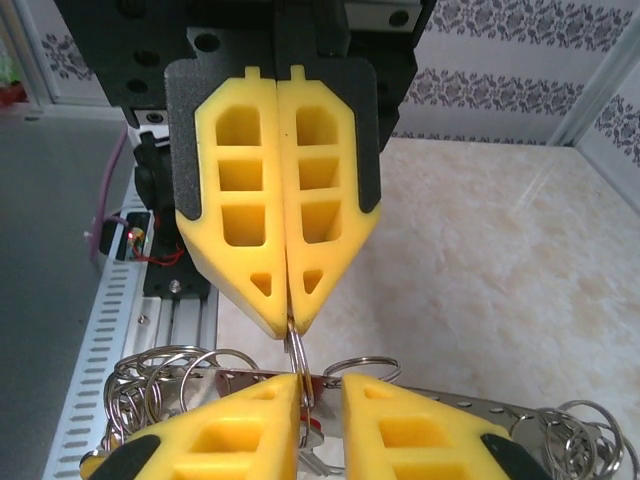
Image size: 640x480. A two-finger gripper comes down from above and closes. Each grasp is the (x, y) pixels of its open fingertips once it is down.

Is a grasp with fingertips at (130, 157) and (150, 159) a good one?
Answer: No

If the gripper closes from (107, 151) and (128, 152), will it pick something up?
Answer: No

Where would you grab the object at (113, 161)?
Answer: [[100, 171], [122, 171]]

